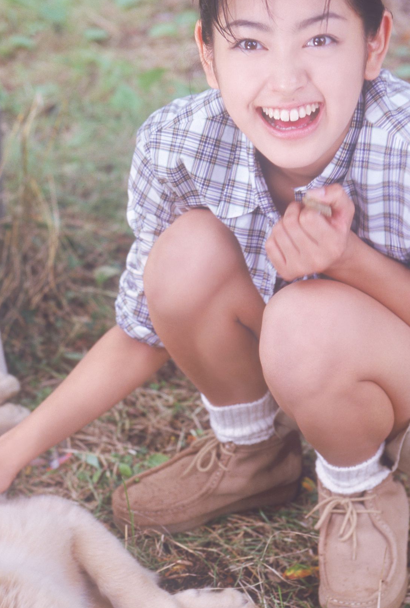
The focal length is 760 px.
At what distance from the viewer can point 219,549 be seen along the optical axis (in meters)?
1.80

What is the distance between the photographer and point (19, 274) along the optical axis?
246 centimetres

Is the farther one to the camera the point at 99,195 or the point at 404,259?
the point at 99,195

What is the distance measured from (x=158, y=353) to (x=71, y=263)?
0.88 meters

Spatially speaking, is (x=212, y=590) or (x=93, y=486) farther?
(x=93, y=486)

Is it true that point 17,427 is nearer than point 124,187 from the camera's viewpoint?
Yes

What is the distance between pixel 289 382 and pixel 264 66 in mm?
605

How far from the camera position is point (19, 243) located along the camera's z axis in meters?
2.50

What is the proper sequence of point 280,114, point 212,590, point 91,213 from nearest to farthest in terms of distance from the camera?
point 280,114 < point 212,590 < point 91,213

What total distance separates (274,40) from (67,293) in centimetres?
141

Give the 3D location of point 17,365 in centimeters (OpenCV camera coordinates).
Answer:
(-59, 19, 238)

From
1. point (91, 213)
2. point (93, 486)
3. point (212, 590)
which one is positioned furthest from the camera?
point (91, 213)

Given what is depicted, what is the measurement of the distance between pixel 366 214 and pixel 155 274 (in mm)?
474

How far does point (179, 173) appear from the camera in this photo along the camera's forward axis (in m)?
1.65

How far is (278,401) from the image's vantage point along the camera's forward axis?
1.61 meters

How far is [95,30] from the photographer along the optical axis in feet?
13.5

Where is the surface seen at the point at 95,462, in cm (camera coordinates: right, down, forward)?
(-30, 44, 208)

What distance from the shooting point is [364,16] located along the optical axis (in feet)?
4.54

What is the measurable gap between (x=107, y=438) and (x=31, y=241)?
77 cm

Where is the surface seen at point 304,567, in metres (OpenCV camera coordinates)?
(0.23, 0.62, 1.76)

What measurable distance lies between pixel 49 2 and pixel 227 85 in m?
3.25

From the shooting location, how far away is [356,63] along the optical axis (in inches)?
54.2

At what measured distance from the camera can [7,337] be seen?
2.45m
